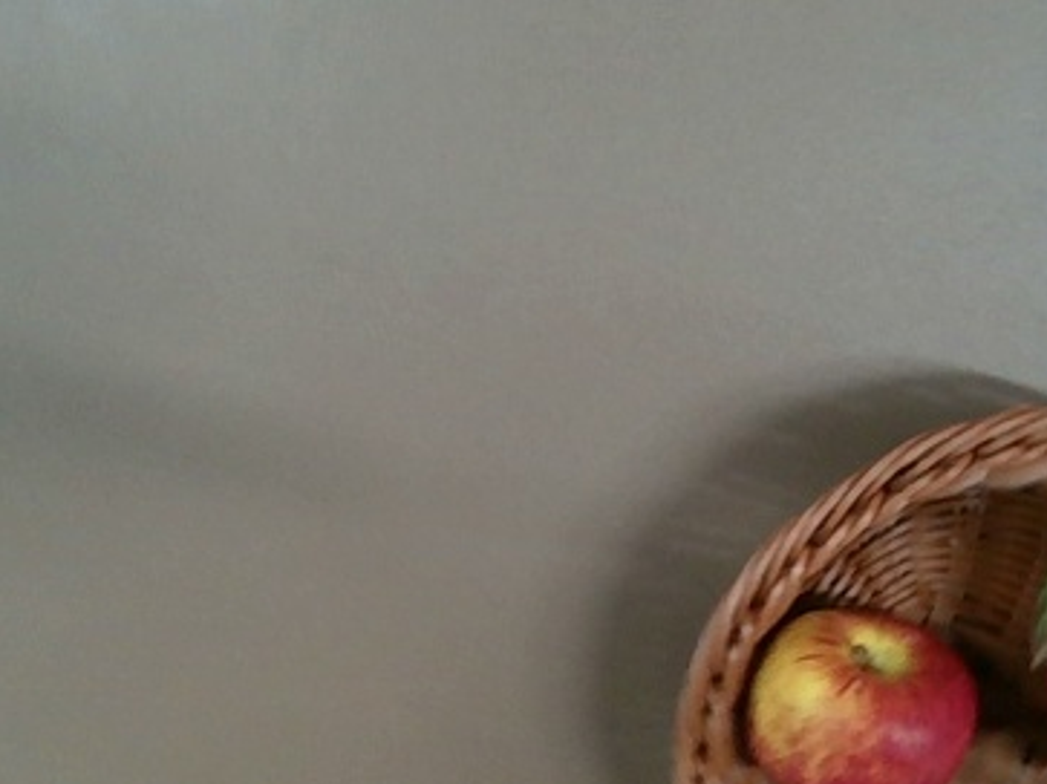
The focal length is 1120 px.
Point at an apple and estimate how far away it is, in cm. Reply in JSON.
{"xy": [866, 698], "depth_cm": 35.3}
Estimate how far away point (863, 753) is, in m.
0.352
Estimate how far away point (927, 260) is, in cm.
39.2
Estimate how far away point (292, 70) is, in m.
0.379
